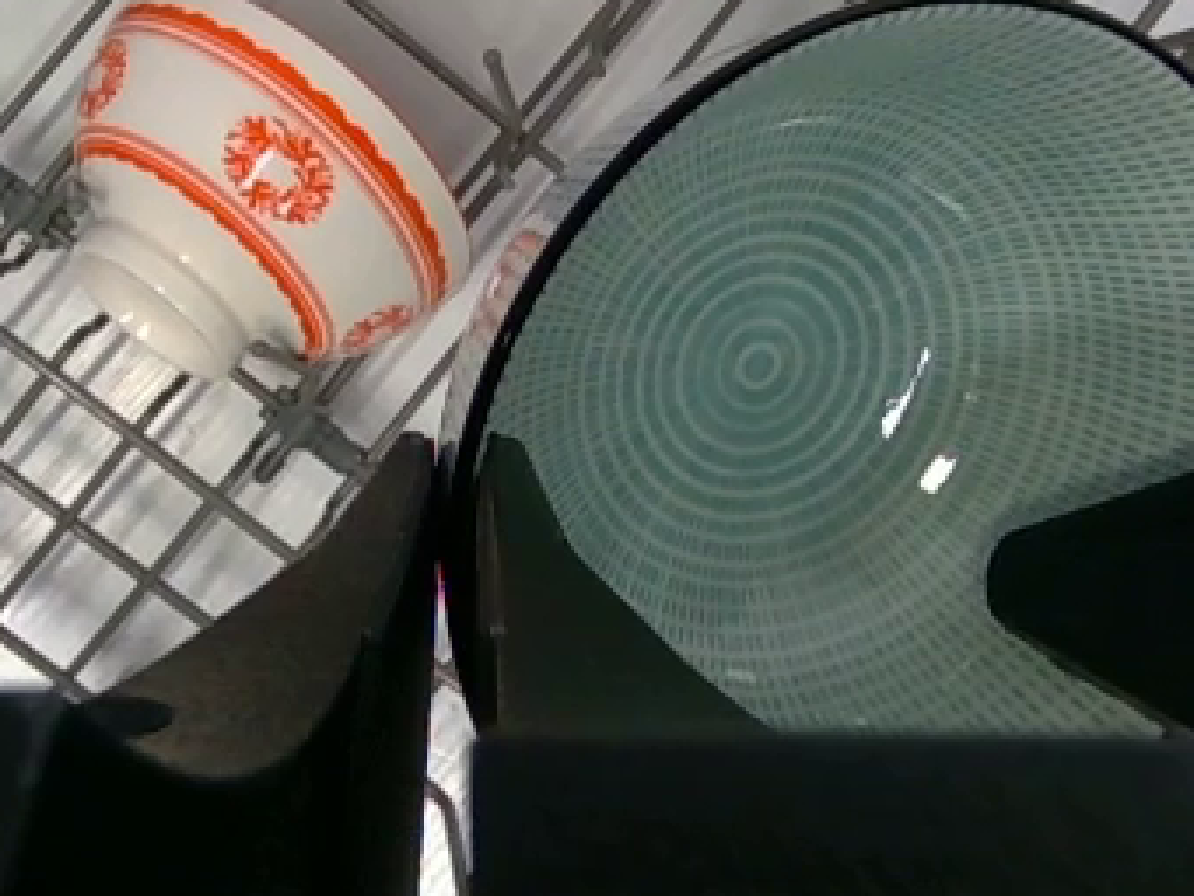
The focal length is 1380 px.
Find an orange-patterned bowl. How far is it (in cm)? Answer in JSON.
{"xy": [267, 204], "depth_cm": 31.3}
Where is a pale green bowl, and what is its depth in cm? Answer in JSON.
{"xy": [936, 274], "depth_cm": 18.6}
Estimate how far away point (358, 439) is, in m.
0.43
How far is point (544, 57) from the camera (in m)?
0.43
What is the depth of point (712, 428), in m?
0.19
